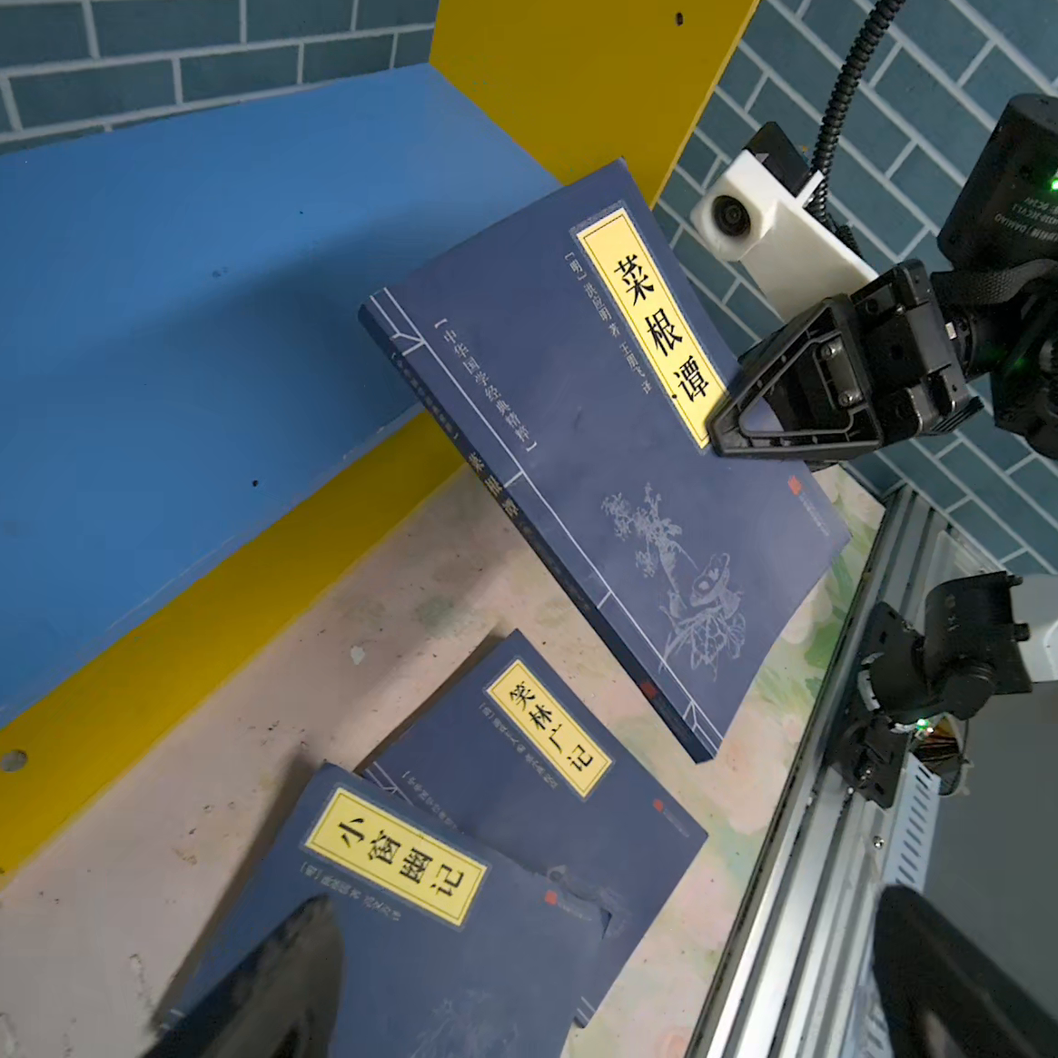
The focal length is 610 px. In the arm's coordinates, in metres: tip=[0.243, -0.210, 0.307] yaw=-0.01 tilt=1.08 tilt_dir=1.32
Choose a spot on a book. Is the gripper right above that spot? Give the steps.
Book: at (552, 341)
Where the gripper would land: (367, 966)
Offset right in the picture ≈ 0.000 m
Offset up in the picture ≈ 0.174 m
Picture right, in the arm's axes = (cos(yaw), sin(yaw)) = (cos(-0.01), sin(-0.01)) = (1.000, -0.010)
Picture up, in the arm's axes = (-sin(yaw), cos(yaw)) = (0.010, 1.000)
Move = offset right × picture right + offset up × picture up = 0.000 × (1.000, -0.010) + 0.174 × (0.010, 1.000) = (0.002, 0.174) m
Target = tip + move = (0.243, -0.210) + (0.002, 0.174) = (0.245, -0.036) m
Length of the move = √(0.002² + 0.174²) = 0.174 m
Lined up (within 0.02 m)? 0.174 ≥ 0.02, so no
